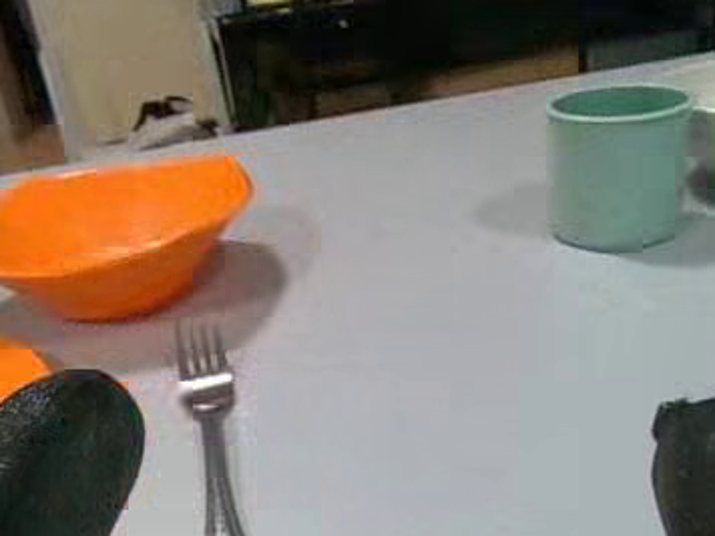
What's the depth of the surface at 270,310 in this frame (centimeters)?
~46.4 cm.
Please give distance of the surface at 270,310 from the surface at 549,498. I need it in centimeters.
~21.6 cm.
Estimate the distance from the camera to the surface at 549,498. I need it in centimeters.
~29.4 cm.
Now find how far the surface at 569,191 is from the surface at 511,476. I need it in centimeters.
~22.2 cm.
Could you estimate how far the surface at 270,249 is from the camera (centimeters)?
~54.5 cm.
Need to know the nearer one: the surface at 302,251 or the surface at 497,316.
The surface at 497,316.
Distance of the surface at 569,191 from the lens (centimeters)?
~48.2 cm.
